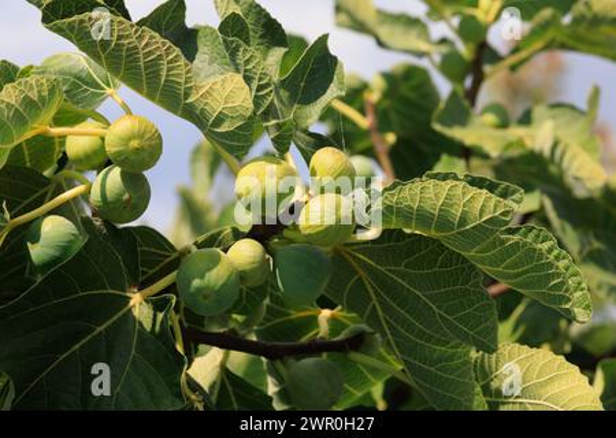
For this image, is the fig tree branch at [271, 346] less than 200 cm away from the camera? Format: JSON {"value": true}
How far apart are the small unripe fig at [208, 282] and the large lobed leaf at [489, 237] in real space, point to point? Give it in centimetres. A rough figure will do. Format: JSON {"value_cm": 17}
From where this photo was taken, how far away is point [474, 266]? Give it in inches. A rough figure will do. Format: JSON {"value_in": 39}
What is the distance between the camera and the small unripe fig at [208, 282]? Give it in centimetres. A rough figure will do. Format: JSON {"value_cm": 91}
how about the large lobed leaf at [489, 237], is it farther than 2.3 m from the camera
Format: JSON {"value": false}
